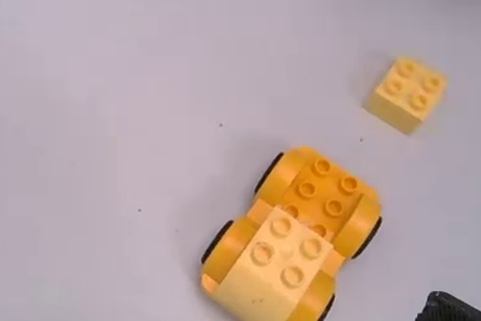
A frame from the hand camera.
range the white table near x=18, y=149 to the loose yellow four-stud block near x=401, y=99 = 0.22 m
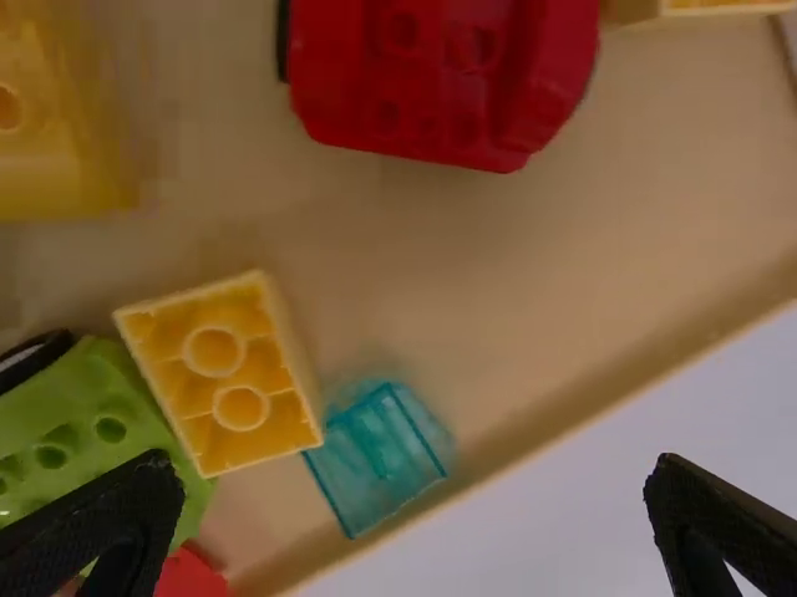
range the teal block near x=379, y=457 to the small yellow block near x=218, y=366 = 0.05 m
